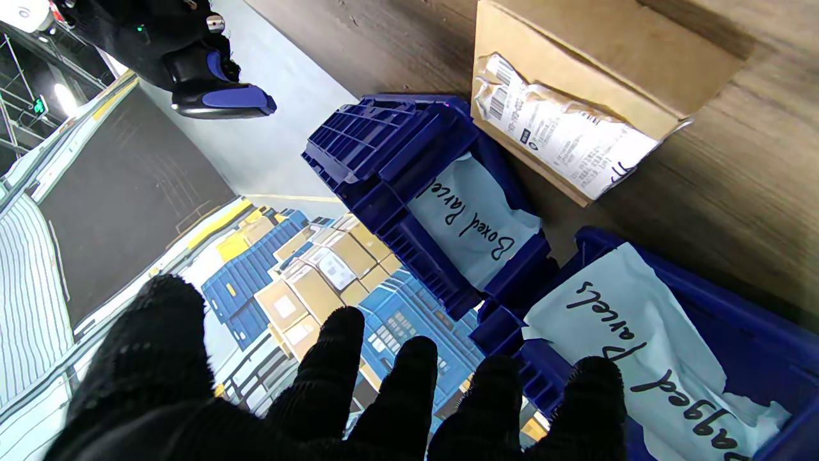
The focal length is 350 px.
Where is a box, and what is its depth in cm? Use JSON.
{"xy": [601, 50], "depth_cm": 14.1}
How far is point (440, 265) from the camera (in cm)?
34.0
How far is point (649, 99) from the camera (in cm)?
13.5
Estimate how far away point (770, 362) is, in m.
0.19
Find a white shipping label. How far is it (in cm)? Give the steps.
Position in the image: (590, 146)
Edge pixels: (483, 87), (629, 172)
Span in the image = sqrt((629 - 483)**2 + (172 - 87)**2) = 169 px
True span ~ 9.3 cm
Distance = focal length * true span / span in the image = 350 * 9.3 / 169 = 19.3 cm
